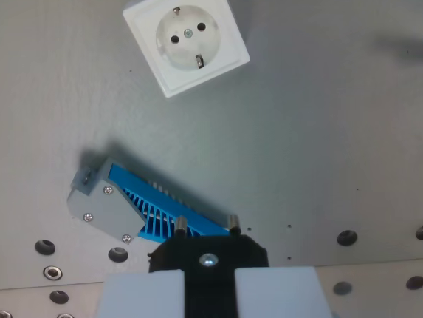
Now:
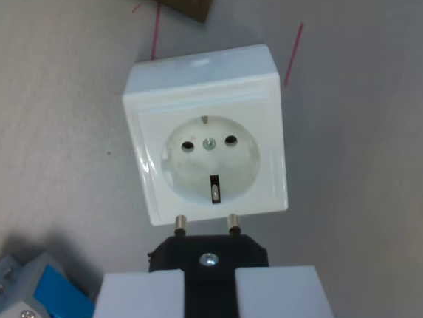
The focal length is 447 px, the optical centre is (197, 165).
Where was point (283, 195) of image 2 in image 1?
[244, 51]
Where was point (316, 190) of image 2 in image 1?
[280, 56]
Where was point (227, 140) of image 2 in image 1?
[199, 28]
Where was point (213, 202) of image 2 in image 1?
[199, 67]
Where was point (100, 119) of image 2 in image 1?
[118, 47]
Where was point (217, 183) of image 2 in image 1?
[200, 57]
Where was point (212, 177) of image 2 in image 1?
[196, 56]
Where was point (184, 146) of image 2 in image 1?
[173, 40]
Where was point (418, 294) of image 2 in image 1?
[385, 118]
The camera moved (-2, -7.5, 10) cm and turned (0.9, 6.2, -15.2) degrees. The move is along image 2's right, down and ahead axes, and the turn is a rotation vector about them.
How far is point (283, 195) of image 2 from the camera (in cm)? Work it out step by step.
Same point in image 1: (244, 51)
Lens distortion: small
With the camera's turn undone = (244, 51) rotated by (-0.9, -6.2, 15.2) degrees = (223, 69)
Shift in y = 69 - 195 = -126 px
Pixels from centre = 69 - 165 = -96 px
Depth = (focal length · move down - pixels from centre · move ahead) / shift = (447 · (-7.5) - (-96) · 10) / (-126) = (-3352.5 - (-960)) / (-126) = -2392.5 / (-126) = 19.0 cm
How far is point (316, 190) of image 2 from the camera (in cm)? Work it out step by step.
Same point in image 1: (280, 56)
Lens distortion: small
With the camera's turn undone = (280, 56) rotated by (-0.9, -6.2, 15.2) degrees = (255, 84)
Shift in y = 84 - 190 = -106 px
Pixels from centre = 84 - 165 = -81 px
Depth = (focal length · move down - pixels from centre · move ahead) / shift = (447 · (-7.5) - (-81) · 10) / (-106) = (-3352.5 - (-810)) / (-106) = -2542.5 / (-106) = 24.0 cm
